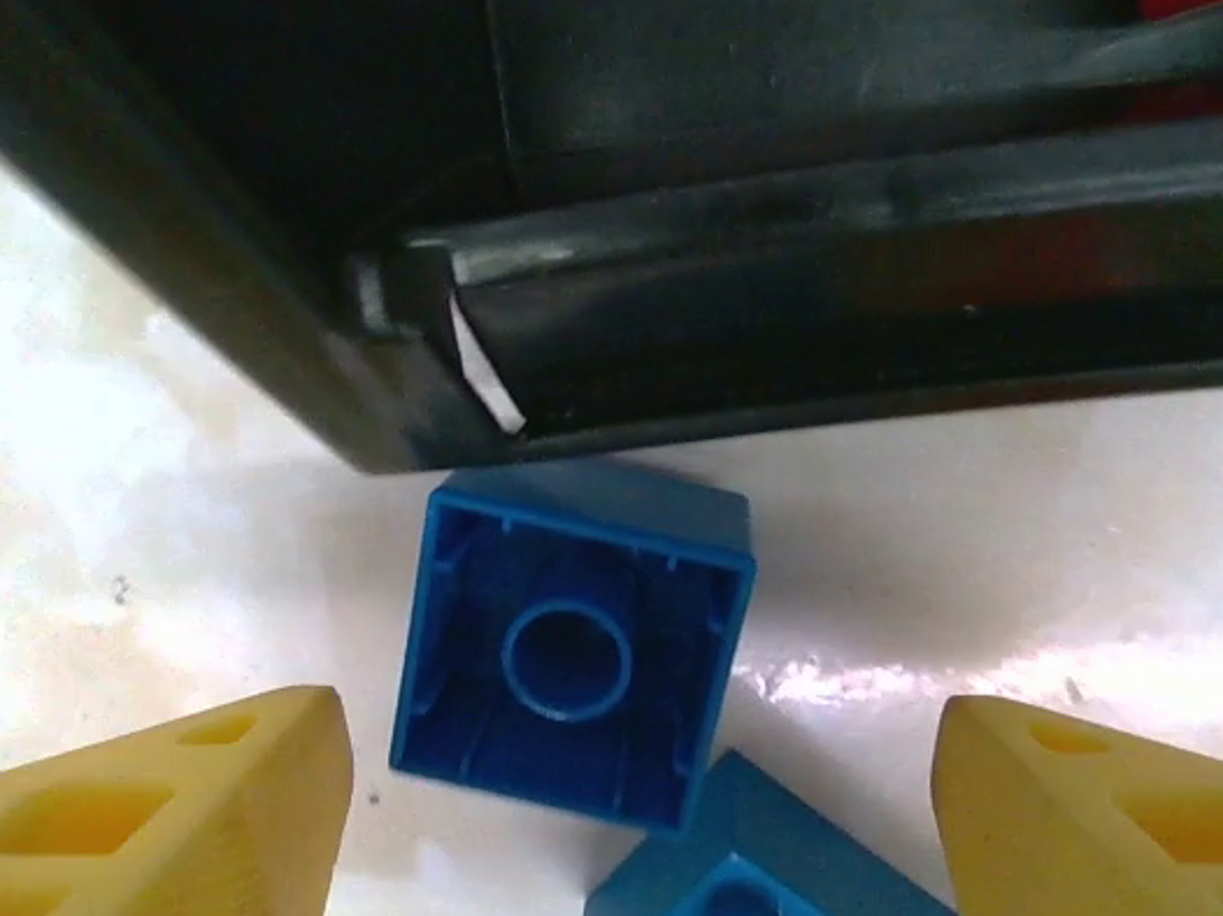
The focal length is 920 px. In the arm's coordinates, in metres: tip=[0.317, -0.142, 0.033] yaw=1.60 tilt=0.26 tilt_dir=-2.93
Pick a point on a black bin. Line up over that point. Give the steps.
Black bin: pixel (254, 189)
Going straight down, the gripper lands at: (644, 704)
Gap right in the picture ≈ -0.019 m
Gap up in the picture ≈ 0.054 m
Picture right, in the arm's axes = (cos(yaw), sin(yaw)) = (cos(1.60), sin(1.60)) = (-0.029, 1.000)
Picture up, in the arm's axes = (-sin(yaw), cos(yaw)) = (-1.000, -0.029)
Move = gap right · picture right + gap up · picture up = -0.019 · (-0.029, 1.000) + 0.054 · (-1.000, -0.029) = (-0.053, -0.021) m
Goal = tip + move = (0.317, -0.142) + (-0.053, -0.021) = (0.264, -0.163) m
Distance to move = √((-0.053)² + (-0.021)²) = 0.057 m
Already lined up (within 0.02 m)? 0.057 ≥ 0.02, so no
